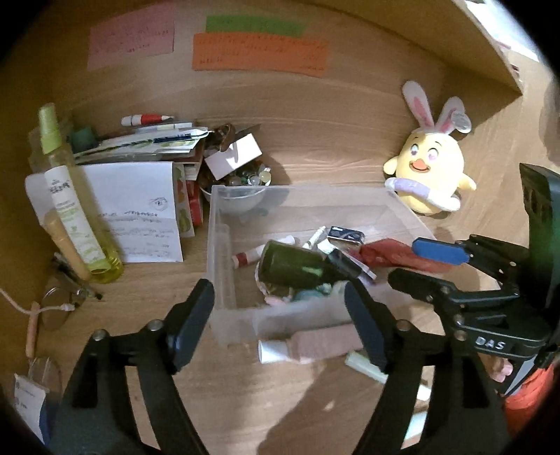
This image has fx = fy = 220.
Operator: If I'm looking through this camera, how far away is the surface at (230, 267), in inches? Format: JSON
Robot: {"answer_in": 9.6}
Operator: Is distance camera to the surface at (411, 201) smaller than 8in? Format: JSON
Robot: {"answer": false}
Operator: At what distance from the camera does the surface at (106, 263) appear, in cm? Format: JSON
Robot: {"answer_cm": 19.2}
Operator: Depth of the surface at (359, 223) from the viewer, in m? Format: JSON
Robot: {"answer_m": 0.336}
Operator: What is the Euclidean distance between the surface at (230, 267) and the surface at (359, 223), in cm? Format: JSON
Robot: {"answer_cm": 21.7}
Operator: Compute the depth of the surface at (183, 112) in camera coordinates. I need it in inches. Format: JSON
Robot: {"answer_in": 10.6}
